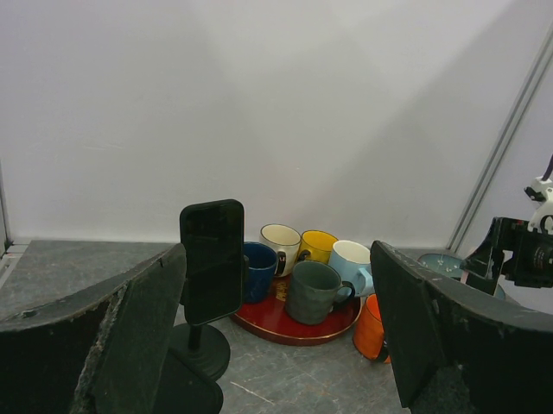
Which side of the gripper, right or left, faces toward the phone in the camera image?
left
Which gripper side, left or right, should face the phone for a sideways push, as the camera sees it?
left
